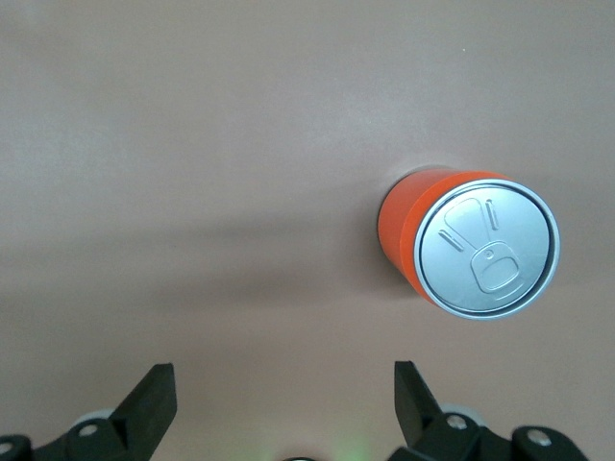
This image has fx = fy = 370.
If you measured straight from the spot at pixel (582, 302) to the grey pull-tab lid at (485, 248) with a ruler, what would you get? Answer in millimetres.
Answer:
361 mm
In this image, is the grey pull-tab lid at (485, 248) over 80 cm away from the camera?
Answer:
No
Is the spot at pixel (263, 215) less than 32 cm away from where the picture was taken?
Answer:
No
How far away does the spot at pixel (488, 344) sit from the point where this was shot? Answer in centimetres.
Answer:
65.5 cm
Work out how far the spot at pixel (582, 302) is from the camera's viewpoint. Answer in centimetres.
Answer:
63.5 cm
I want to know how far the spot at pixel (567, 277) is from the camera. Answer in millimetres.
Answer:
627 mm
